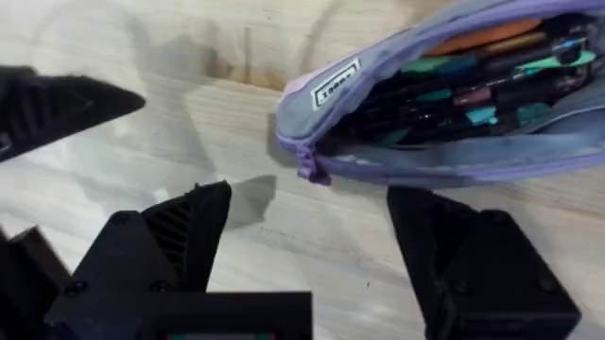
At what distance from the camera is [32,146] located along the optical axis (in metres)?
0.18

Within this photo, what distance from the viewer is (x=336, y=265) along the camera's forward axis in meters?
0.34

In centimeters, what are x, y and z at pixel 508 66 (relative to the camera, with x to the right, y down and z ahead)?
(12.4, -6.1, 21.3)

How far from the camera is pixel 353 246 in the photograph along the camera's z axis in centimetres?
32.7

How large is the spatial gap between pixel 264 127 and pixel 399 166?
13.9cm

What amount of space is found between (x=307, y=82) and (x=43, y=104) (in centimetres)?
15.8

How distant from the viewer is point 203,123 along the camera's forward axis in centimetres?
32.2

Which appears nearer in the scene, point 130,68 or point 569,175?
point 569,175

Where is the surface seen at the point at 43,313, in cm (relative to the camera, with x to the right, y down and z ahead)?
(-15.3, 8.7, 20.1)

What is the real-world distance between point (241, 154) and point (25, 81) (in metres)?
0.17

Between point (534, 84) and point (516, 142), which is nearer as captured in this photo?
point (516, 142)

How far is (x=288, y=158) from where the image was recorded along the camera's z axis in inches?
12.27

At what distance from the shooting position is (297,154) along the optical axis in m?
0.21

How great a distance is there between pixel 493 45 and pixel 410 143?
0.258 ft

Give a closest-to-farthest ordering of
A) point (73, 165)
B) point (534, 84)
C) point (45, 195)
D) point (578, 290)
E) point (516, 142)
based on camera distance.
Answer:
point (516, 142) → point (534, 84) → point (578, 290) → point (73, 165) → point (45, 195)

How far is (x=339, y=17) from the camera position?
0.855ft

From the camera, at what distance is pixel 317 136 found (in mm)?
210

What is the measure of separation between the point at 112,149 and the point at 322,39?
249mm

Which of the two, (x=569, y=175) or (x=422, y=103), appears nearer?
(x=422, y=103)

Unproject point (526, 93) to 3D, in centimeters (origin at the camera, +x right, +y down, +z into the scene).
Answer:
(14.0, -4.6, 22.0)

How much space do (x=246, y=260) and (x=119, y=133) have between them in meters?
0.18

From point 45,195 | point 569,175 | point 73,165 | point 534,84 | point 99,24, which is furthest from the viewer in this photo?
point 45,195

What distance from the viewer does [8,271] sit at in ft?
0.64
